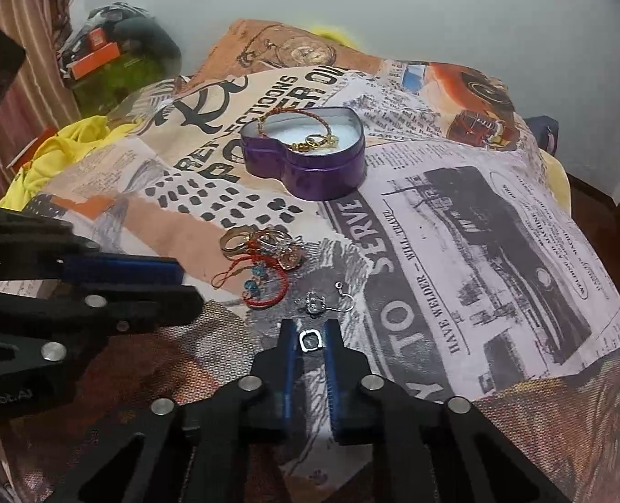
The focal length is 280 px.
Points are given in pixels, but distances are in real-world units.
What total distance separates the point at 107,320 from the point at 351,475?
9.8cm

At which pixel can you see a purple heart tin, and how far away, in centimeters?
[309, 160], 17.1 centimeters

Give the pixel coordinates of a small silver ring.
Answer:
(312, 340)

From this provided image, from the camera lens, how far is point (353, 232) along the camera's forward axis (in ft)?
0.534

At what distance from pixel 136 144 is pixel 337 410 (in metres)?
0.262

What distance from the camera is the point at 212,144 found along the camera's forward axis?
0.242 metres

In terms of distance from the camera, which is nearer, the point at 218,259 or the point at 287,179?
the point at 218,259

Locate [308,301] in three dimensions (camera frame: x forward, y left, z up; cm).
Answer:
(13.6, 0.1, -2.4)

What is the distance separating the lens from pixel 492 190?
0.189 m

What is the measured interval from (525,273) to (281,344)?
145mm

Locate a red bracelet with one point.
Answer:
(264,285)

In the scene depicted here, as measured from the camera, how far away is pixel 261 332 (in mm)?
124

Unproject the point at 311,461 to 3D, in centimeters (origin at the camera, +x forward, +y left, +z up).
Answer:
(7.9, -0.1, -7.4)

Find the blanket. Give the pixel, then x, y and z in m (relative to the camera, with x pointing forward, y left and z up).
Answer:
(473, 242), at (0.152, -0.100, 0.006)

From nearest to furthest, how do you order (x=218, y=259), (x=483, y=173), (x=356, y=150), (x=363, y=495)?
(x=363, y=495), (x=218, y=259), (x=356, y=150), (x=483, y=173)

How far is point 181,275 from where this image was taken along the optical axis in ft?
0.417

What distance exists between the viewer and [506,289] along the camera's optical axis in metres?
0.125

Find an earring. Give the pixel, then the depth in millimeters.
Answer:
(316, 303), 135 millimeters

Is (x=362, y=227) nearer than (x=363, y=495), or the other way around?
(x=363, y=495)

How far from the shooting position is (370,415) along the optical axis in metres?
0.068

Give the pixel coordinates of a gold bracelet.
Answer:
(296, 126)

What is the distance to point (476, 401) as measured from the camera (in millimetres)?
90

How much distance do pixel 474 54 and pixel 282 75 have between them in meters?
1.240
